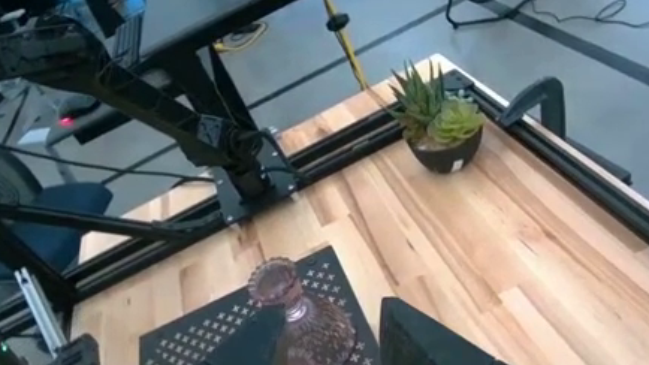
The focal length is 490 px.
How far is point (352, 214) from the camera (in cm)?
69.9
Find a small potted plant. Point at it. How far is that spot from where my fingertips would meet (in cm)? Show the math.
Where the fingertips would meet: pixel (337, 318), depth ≈ 10.9 cm
Small potted plant: pixel (438, 115), depth ≈ 64.2 cm
Ahead = object depth − fingertip depth = 64.2 − 10.9 = 53.3 cm
Right of the fingertips ≈ 18.6 cm
Down from the fingertips ≈ -17.8 cm
Total distance = √(ahead² + right² + down²) = √(53.3² + 18.6² + (-17.8)²) = 59.2 cm
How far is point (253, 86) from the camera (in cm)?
307.8
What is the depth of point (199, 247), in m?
0.785
